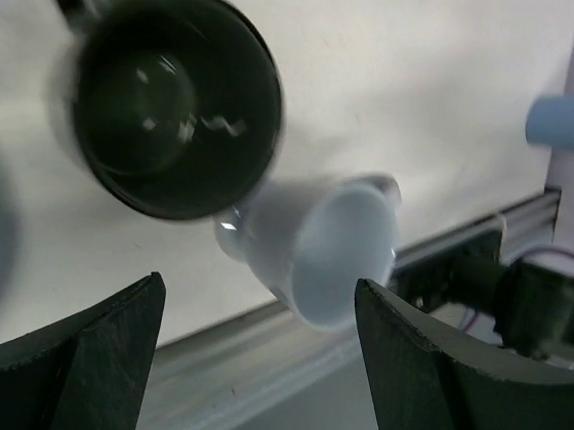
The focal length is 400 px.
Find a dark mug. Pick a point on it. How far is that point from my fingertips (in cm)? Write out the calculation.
Where the fingertips would meet: pixel (258, 284), depth ≈ 14.9 cm
Dark mug: pixel (176, 103), depth ≈ 23.3 cm
Forward = object depth - fingertip depth = 23.3 - 14.9 = 8.4 cm
Right of the fingertips ≈ -5.1 cm
Down from the fingertips ≈ -9.5 cm
Straight-line distance = √(forward² + right² + down²) = √(8.4² + (-5.1)² + (-9.5)²) = 13.7 cm
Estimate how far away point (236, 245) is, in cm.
29.5
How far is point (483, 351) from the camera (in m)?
0.080
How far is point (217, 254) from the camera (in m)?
0.288
